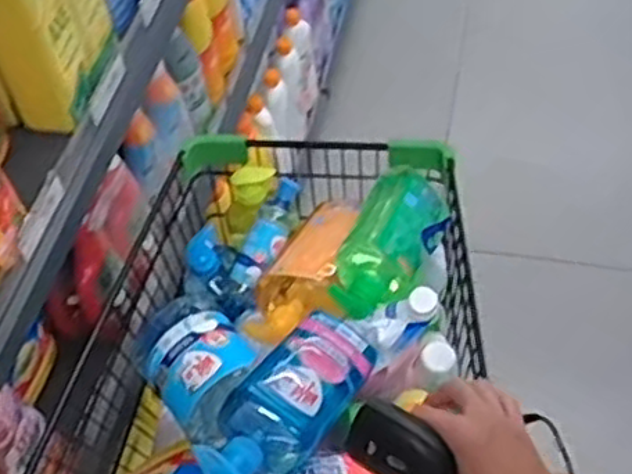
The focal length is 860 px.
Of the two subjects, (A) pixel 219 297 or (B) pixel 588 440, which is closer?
(A) pixel 219 297

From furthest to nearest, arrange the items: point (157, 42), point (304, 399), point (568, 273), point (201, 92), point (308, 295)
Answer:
point (568, 273)
point (201, 92)
point (157, 42)
point (308, 295)
point (304, 399)

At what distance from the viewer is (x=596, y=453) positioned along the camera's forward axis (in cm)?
205.4

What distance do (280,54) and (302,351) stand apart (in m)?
1.202

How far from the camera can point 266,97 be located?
1866 mm

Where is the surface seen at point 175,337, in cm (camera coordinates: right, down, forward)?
(-16.1, 11.5, 98.1)

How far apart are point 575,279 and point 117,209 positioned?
118.8 cm

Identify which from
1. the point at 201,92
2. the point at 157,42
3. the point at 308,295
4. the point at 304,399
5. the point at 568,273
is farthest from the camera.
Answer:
the point at 568,273

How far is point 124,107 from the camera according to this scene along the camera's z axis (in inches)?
47.03

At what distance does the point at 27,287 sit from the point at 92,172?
0.229 metres

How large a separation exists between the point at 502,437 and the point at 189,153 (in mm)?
627

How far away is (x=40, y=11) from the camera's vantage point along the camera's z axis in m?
0.952

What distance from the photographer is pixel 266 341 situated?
3.261 feet

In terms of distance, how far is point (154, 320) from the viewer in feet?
3.448

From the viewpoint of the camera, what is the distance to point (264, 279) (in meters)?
1.060

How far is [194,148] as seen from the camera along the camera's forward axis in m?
1.150

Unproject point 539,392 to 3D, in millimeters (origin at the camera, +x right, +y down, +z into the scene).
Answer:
(561, 391, 2120)

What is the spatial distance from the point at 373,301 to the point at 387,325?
62 millimetres

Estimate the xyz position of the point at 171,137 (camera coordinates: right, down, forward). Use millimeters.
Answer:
(-228, -156, 1373)

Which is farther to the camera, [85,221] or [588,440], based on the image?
[588,440]

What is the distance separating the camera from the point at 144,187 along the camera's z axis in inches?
51.09

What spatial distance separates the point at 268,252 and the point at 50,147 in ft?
1.008

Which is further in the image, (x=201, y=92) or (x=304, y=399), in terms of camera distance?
(x=201, y=92)
